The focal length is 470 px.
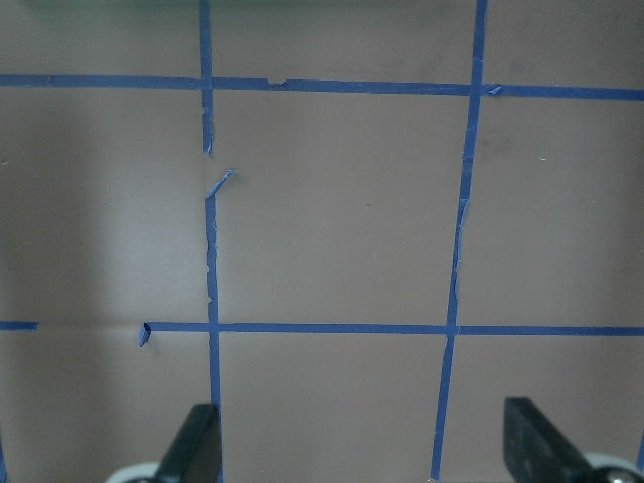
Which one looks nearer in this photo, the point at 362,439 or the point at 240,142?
the point at 240,142

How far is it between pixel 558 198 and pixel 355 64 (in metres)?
0.234

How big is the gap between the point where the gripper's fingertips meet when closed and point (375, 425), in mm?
377

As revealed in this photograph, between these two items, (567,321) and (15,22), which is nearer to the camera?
(15,22)

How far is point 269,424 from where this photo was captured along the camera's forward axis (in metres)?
0.503

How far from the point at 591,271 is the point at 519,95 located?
193mm

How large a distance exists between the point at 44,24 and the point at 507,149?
0.427 m

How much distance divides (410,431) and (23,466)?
1.393ft

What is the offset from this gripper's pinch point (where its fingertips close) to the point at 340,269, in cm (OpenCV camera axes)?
(0.5, -3.2, 30.3)

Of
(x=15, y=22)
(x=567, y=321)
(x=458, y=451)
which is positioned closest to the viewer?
(x=15, y=22)

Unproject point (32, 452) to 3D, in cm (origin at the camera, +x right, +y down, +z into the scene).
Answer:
(-31.5, 22.7, 50.3)

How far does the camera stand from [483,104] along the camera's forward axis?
42.9cm

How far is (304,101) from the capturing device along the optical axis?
42.3 centimetres

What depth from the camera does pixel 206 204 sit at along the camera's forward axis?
1.453 feet

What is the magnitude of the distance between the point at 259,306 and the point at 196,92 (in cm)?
21.1

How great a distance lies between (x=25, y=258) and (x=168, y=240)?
13.9cm

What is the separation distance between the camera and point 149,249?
45.2 centimetres

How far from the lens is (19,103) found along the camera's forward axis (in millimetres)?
414

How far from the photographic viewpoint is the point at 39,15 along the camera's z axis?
1.305 feet

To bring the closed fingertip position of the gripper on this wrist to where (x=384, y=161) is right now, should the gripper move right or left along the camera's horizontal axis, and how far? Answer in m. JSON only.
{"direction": "right", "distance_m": 0.046}

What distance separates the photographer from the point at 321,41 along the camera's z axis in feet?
1.349

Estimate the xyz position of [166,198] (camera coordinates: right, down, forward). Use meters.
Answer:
(-0.148, -0.042, 0.440)

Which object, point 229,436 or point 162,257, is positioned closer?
point 162,257

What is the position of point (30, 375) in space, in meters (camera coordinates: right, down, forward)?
(-0.302, 0.137, 0.480)

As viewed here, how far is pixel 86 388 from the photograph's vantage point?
19.14 inches

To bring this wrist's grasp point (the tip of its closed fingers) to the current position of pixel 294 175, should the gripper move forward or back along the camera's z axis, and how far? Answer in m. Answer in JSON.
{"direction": "forward", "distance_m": 0.279}

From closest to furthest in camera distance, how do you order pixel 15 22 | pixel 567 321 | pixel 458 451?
1. pixel 15 22
2. pixel 567 321
3. pixel 458 451
